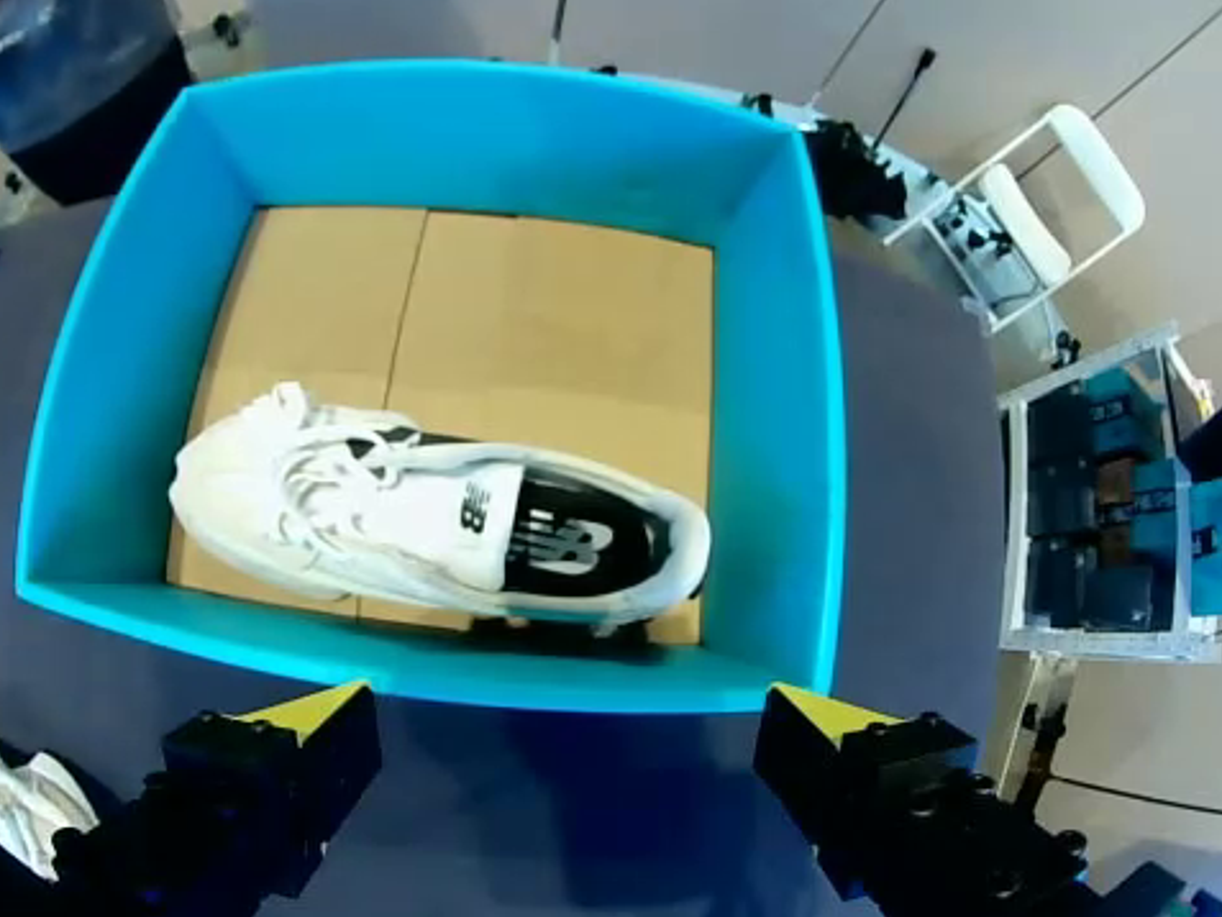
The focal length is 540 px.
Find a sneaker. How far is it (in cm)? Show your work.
Location: (326, 500)
Edges: (418, 603), (460, 442)
Span in the image = sqrt((460 - 418)^2 + (603 - 442)^2) = 166 px
True span ≈ 7.0 cm
Distance from the camera = focal length * true span / span in the image = 540 * 7.0 / 166 = 22.8 cm
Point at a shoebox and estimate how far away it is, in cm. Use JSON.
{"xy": [590, 160], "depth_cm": 28.6}
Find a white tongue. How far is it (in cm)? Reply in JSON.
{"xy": [441, 518], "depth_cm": 21.7}
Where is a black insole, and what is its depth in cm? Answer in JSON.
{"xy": [582, 544], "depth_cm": 27.5}
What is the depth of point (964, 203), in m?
1.40
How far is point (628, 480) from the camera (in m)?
0.24
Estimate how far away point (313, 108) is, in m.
0.23
